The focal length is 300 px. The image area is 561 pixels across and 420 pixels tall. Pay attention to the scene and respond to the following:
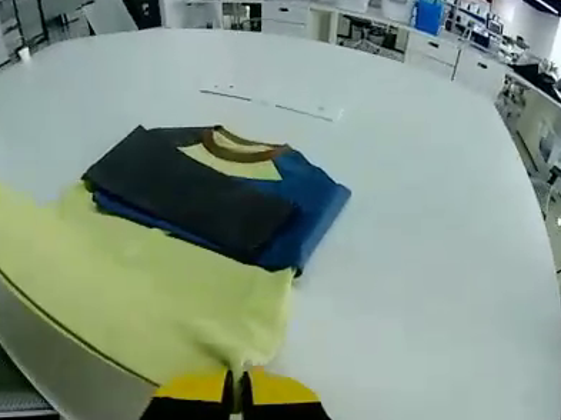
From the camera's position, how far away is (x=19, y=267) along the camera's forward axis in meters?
0.138

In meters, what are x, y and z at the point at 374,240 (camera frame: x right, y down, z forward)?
(0.110, 0.034, 0.335)

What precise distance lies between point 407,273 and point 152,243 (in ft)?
0.923

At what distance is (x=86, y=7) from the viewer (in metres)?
1.235

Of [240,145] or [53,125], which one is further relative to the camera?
[53,125]

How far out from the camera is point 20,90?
0.709 metres

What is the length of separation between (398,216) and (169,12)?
2.917 m

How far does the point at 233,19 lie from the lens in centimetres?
321.6

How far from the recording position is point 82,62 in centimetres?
85.2

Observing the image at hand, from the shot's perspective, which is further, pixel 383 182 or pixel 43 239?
pixel 383 182

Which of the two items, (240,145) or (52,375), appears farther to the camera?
(240,145)

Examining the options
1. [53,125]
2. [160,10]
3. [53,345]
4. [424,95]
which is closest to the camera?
[53,345]

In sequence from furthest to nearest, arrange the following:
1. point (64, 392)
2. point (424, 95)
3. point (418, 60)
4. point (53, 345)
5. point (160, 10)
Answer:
point (160, 10) > point (418, 60) > point (424, 95) > point (53, 345) > point (64, 392)

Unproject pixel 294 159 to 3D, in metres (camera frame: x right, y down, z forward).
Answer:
(0.021, -0.071, 0.419)

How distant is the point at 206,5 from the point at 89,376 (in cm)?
342.4

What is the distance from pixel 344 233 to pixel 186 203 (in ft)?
0.615

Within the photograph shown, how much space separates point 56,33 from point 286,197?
7.029 meters

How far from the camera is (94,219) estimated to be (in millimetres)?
319

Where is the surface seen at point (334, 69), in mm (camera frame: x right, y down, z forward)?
(158, -382, 751)

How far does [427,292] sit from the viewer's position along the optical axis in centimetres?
29.1

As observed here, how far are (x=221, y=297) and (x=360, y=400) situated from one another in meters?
0.155

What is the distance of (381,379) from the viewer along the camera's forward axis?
223 mm

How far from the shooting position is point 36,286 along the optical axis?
0.131m
